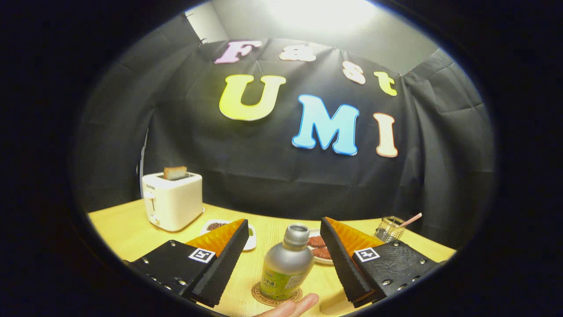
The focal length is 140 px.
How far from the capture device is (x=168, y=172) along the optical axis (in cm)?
31.0

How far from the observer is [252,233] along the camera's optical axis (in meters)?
0.391

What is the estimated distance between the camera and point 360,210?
2.044 feet

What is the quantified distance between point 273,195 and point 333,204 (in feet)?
0.900

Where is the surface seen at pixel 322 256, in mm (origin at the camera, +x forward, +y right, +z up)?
(274, 89, -259)

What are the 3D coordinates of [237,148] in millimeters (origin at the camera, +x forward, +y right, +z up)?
(573, -200, 76)

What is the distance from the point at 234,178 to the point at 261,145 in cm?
19.5

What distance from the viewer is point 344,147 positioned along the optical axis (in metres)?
0.620

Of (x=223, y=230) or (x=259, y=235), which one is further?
(x=259, y=235)

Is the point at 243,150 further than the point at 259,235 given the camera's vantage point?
Yes

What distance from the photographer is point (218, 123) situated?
565mm

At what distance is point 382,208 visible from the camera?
0.638 meters

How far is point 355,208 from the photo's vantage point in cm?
62.0

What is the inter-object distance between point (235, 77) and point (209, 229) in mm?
767

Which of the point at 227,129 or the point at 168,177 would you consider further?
the point at 227,129

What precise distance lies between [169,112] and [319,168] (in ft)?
2.762

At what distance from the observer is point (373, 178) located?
0.633m
